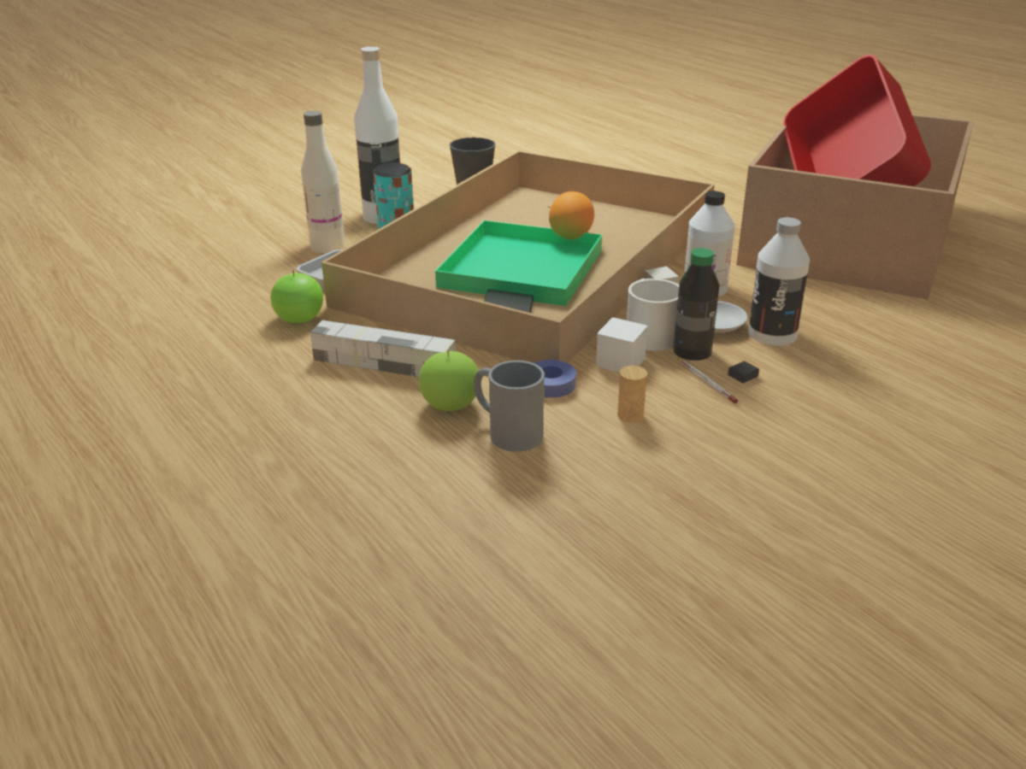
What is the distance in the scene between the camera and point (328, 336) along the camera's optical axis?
52.22 inches

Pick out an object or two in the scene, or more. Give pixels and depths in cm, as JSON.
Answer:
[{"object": "bin", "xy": [857, 128], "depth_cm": 166.9}]

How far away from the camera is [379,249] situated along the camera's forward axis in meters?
1.57

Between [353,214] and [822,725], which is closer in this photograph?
[822,725]

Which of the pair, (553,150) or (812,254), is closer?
(812,254)

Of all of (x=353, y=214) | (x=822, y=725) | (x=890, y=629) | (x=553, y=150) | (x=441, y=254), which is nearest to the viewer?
(x=822, y=725)

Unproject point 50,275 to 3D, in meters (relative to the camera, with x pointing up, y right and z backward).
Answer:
(0.179, -0.758, -1.602)

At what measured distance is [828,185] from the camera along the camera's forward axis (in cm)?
148.7

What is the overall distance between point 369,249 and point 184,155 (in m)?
0.81

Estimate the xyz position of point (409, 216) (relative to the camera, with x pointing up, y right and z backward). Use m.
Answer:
(0.279, -0.172, -1.622)

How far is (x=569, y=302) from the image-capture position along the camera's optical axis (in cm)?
149.6

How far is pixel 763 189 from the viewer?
153.4 centimetres

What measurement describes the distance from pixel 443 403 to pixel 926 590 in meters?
0.58

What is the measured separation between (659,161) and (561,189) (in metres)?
0.30

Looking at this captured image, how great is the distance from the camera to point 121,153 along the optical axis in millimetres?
2142

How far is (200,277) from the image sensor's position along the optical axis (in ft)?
5.22

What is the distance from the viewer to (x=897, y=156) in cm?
147.7

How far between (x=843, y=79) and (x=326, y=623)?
128.4 cm
